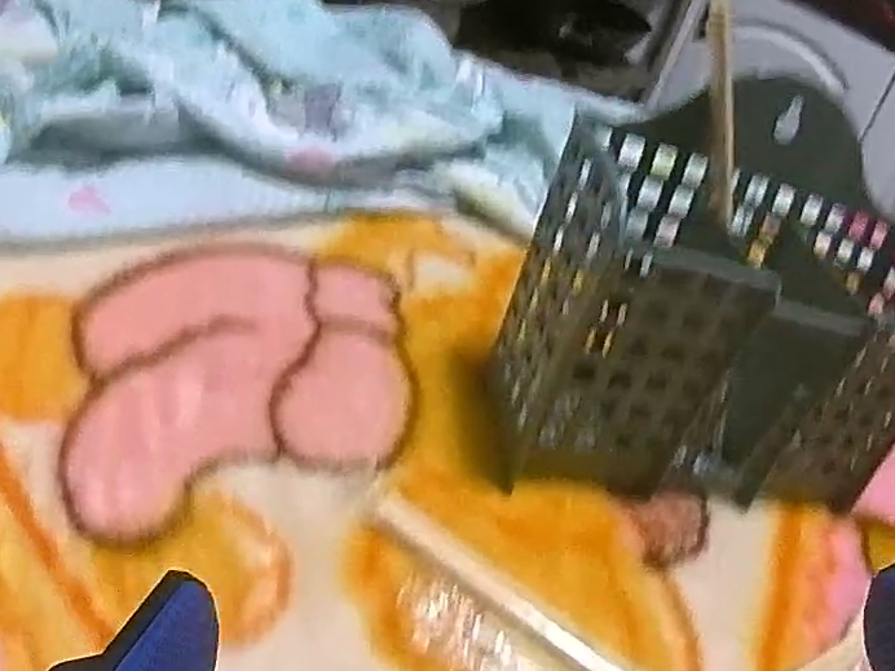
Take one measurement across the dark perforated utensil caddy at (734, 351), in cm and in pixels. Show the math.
True size ≈ 13.3 cm
Endpoints: (689, 488), (789, 186)
Apparent size = sqrt((789 - 689)^2 + (488 - 186)^2) = 318 px
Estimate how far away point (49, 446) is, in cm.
22.9
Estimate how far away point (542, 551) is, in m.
0.274
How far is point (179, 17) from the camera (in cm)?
44.6
